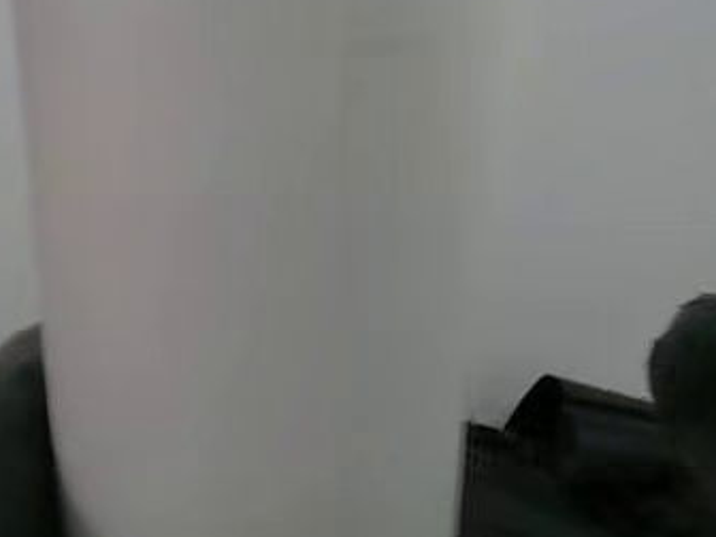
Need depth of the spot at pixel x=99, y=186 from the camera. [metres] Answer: 0.066 m
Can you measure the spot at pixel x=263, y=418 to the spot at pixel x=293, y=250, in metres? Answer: 0.013 m
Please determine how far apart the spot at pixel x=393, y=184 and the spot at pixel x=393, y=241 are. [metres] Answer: 0.004 m
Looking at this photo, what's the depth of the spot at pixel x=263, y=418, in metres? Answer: 0.063 m
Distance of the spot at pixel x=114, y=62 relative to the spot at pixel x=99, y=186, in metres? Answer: 0.010 m
